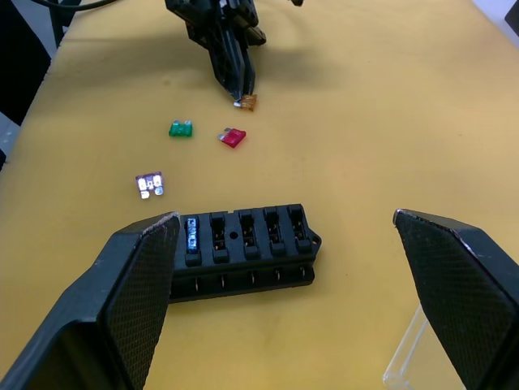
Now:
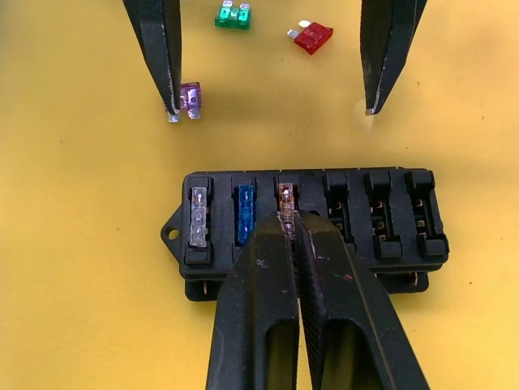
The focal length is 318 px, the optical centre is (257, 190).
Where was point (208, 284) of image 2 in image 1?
[174, 290]
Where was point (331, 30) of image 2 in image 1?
[244, 132]
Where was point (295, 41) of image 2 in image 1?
[222, 141]
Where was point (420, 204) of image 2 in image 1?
[298, 224]
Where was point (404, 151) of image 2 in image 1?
[296, 200]
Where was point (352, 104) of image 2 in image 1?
[261, 175]
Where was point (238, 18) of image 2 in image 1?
[184, 130]
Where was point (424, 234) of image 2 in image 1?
[300, 240]
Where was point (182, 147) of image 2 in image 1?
[152, 212]
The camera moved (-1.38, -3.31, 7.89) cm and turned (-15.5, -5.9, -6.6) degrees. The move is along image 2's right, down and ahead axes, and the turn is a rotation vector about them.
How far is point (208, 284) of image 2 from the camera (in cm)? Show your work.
In image 1: (174, 290)
Lens distortion: small
Without the rotation = (174, 290) rotated by (15.5, 5.9, 6.6) degrees = (206, 192)
Disparity in y = 192 - 284 = -92 px
Pixels from centre = 192 - 190 = 2 px
Depth = (focal length * move down - pixels from centre * move ahead) / disparity = (318 * (-3.31) - 2 * 7.89) / (-92) = (-1052.58 - 15.78) / (-92) = -1068.36 / (-92) = 11.6 cm
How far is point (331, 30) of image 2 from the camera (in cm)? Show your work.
In image 1: (244, 132)
Lens distortion: small
Without the rotation = (244, 132) rotated by (15.5, 5.9, 6.6) degrees = (290, 37)
Disparity in x = 290 - 331 = -41 px
Pixels from centre = 290 - 257 = 33 px
Depth = (focal length * move right - pixels from centre * move ahead) / disparity = (318 * (-1.38) - 33 * 7.89) / (-41) = (-438.84 - 260.37) / (-41) = -699.21 / (-41) = 17.1 cm
